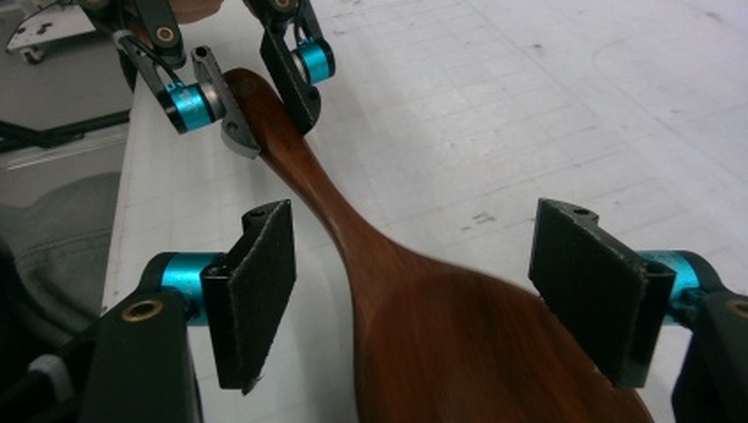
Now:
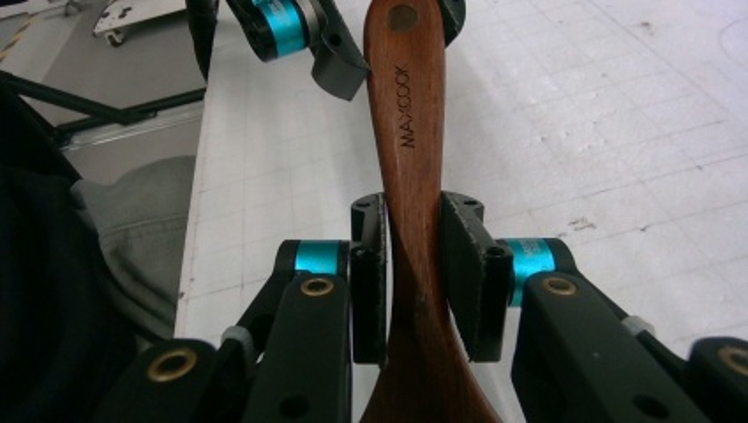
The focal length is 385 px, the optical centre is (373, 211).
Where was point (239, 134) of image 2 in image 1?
[166, 149]
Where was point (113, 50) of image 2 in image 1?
[31, 68]
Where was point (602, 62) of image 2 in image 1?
[502, 78]
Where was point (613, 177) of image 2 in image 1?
[509, 176]
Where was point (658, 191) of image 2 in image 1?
[546, 186]
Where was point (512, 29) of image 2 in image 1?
[426, 48]
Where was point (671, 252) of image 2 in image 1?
hidden
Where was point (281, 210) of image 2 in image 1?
[208, 220]
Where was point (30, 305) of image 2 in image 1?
out of view
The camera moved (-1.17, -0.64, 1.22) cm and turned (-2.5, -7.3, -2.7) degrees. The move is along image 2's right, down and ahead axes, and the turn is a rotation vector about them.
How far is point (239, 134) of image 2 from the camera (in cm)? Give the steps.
Match in image 1: (166, 149)
Lens distortion: small
With the camera's turn undone = (166, 149) rotated by (2.5, 7.3, 2.7) degrees = (227, 128)
Disparity in x = 227 - 239 = -12 px
Pixels from centre = 227 - 373 = -146 px
Depth = (focal length · move right - pixels from centre · move ahead) / disparity = (385 · (-1.17) - (-146) · 1.22) / (-12) = (-450.45 - (-178.12)) / (-12) = -272.33 / (-12) = 22.7 cm
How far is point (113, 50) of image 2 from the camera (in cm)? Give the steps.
Match in image 1: (31, 68)
Lens distortion: small
With the camera's turn undone = (31, 68) rotated by (2.5, 7.3, 2.7) degrees = (112, 50)
Disparity in x = 112 - 113 = -1 px, too small to triangulate
Depth by eye ≈ 184.9 cm
